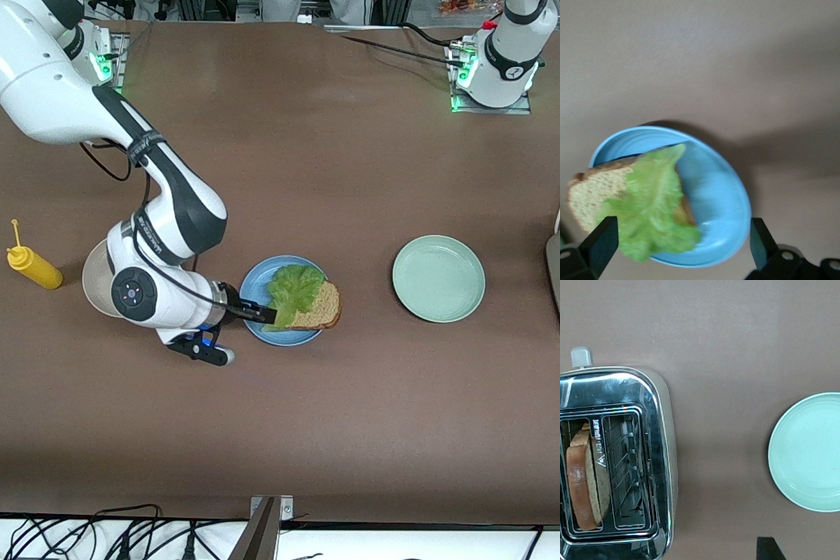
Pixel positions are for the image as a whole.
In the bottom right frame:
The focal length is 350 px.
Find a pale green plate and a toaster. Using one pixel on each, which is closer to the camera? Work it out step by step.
Pale green plate: pixel (829, 452), depth ≈ 57.8 cm
Toaster: pixel (662, 464), depth ≈ 41.3 cm
Compare the depths: 41.3 < 57.8
Closer: toaster
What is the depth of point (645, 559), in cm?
42.6
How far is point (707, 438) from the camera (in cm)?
59.0
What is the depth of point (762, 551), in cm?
14.0
